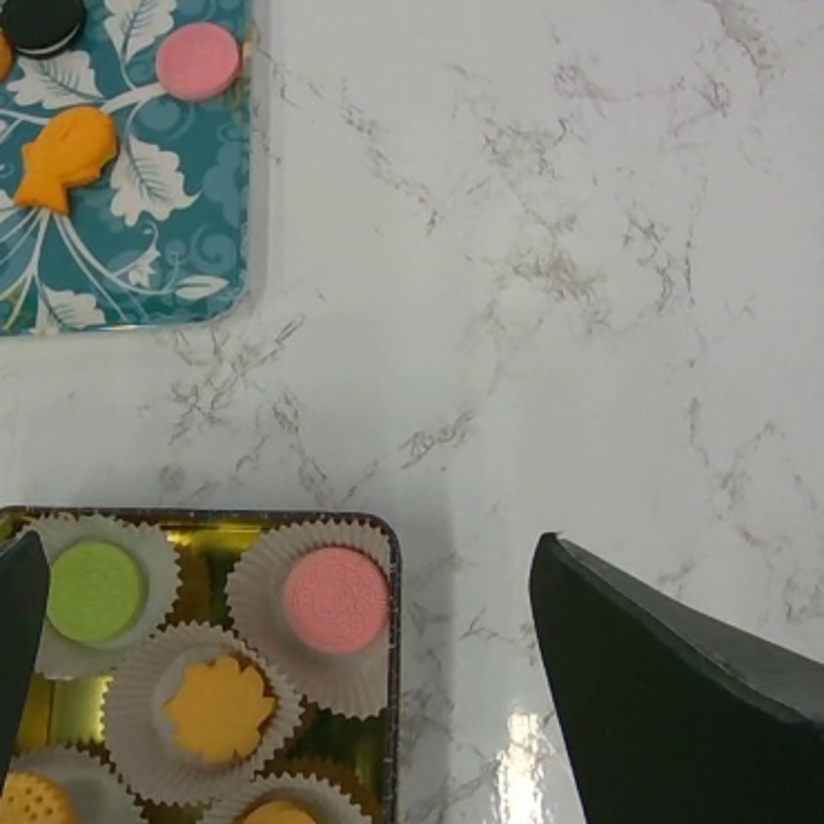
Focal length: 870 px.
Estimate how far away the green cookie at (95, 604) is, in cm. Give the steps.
Physical size ≈ 4.4 cm
Edges: (95, 542), (95, 644)
Apparent size = 644 − 542 = 102 px
Distance = focal length × physical size / apparent size = 870 × 4.4 / 102 = 37.5 cm
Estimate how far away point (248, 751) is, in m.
0.350
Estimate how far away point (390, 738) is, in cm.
31.7
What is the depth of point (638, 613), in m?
0.106
